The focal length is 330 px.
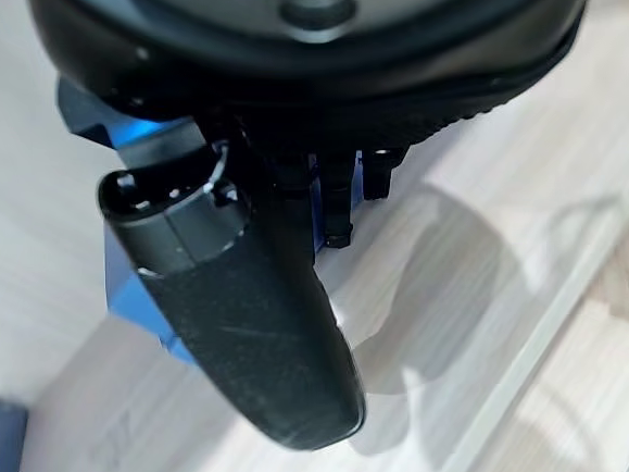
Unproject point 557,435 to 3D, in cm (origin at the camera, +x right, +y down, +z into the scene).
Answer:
(9.9, 8.1, 13.6)

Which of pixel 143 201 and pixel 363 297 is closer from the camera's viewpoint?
pixel 143 201

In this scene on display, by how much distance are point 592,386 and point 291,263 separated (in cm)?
14.9

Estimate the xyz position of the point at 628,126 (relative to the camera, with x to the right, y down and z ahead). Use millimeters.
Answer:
(132, -46, 143)

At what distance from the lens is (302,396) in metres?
0.083

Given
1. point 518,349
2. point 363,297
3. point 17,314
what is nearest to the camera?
point 518,349

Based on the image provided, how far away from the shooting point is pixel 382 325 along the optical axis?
153 millimetres

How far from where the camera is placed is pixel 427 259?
0.160 metres

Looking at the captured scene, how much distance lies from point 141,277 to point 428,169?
17.2 centimetres

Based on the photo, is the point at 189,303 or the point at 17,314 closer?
the point at 189,303

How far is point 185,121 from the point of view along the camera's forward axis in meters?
0.059

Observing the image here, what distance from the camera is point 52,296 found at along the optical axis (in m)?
0.380

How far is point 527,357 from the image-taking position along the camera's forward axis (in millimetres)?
117

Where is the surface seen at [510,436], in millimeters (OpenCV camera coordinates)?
(82, 85, 141)

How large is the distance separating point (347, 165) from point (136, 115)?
7.3 cm

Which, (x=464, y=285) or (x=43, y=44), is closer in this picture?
(x=43, y=44)

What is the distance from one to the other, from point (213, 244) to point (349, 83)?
0.119 feet

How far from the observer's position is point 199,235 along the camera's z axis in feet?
0.194

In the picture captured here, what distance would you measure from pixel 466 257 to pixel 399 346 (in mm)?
50

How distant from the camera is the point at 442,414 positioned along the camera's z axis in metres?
0.119

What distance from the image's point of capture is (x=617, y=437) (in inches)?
4.97

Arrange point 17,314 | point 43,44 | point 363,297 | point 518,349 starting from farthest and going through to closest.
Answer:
1. point 17,314
2. point 363,297
3. point 518,349
4. point 43,44

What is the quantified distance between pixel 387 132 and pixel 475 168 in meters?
0.131
